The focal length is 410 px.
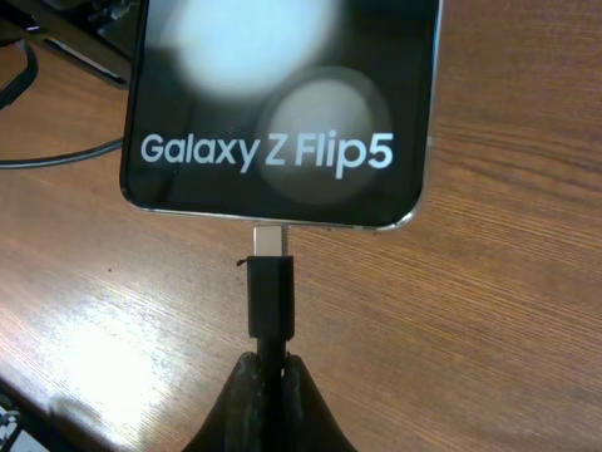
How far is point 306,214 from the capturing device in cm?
8.2

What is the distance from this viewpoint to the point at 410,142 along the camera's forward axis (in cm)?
7.9

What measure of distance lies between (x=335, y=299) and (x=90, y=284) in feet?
0.811

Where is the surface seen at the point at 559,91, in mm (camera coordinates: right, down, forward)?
(167, -87, 270)

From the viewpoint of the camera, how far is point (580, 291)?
0.251 metres

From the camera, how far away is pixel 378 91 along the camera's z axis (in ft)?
0.265

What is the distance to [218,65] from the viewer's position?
91 millimetres

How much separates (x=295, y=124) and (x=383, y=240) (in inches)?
8.71

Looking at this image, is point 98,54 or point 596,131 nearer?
point 98,54

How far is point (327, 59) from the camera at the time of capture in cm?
8.4

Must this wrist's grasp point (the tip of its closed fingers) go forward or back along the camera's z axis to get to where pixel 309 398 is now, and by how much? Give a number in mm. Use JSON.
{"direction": "back", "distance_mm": 24}

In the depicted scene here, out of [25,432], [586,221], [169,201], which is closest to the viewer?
[169,201]

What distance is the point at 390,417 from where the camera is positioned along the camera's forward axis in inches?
10.90

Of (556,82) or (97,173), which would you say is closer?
(556,82)

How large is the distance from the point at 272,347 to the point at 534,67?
0.920 ft

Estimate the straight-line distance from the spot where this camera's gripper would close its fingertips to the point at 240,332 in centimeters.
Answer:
23.9

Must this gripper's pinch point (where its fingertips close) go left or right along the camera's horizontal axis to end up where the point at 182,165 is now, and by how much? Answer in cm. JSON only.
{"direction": "left", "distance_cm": 2.1}

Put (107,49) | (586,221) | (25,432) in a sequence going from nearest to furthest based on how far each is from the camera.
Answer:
(107,49) → (586,221) → (25,432)

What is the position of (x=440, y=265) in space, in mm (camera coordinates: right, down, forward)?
(94, 27, 280)

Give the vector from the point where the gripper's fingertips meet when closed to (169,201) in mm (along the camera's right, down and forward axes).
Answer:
(-24, -40, -3)

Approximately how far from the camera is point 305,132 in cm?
8.4

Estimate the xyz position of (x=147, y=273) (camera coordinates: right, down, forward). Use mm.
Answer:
(-141, 43, 365)

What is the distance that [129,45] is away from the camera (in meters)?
0.122

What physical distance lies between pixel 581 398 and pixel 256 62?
26.8 cm

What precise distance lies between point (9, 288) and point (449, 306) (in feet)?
1.474

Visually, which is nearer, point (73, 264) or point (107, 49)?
point (107, 49)

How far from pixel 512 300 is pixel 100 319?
0.346m
